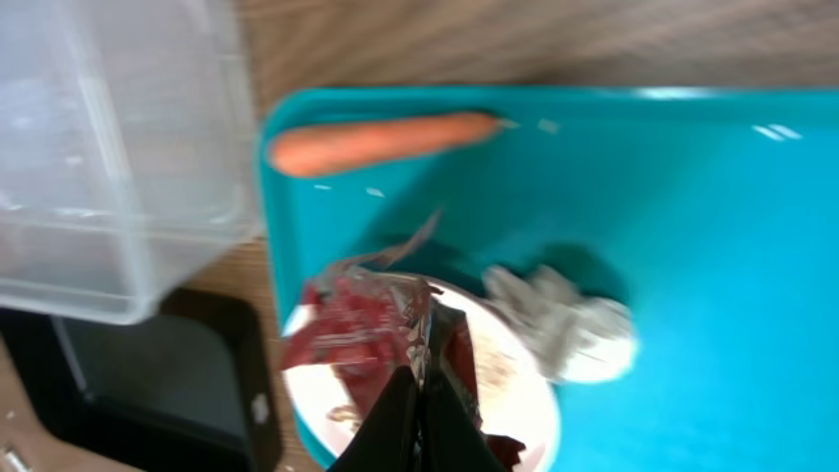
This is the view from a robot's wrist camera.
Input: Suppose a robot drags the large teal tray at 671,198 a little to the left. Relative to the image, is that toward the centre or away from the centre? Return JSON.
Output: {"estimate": "toward the centre"}
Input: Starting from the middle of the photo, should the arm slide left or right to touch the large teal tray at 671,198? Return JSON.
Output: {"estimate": "right"}
